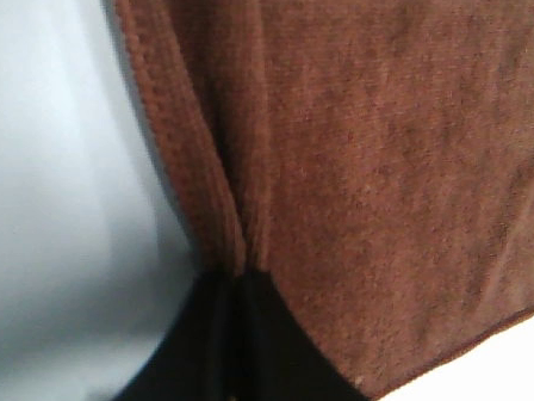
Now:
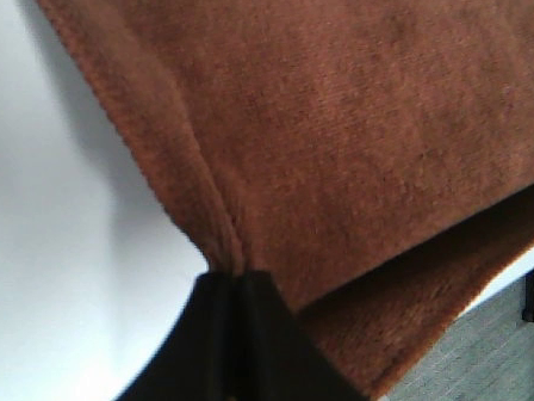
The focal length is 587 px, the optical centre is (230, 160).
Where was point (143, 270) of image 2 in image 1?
out of view
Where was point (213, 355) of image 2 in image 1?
on the gripper
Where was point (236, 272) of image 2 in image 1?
on the gripper
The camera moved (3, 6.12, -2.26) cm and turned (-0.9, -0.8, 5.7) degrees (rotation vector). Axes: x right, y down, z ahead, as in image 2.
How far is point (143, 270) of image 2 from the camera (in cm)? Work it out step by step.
In image 1: out of view, so can't triangulate
Estimated depth ≈ 16.6 cm
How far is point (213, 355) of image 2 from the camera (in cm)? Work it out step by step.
In image 1: it moves with the camera, so can't triangulate
Estimated depth ≈ 8.6 cm
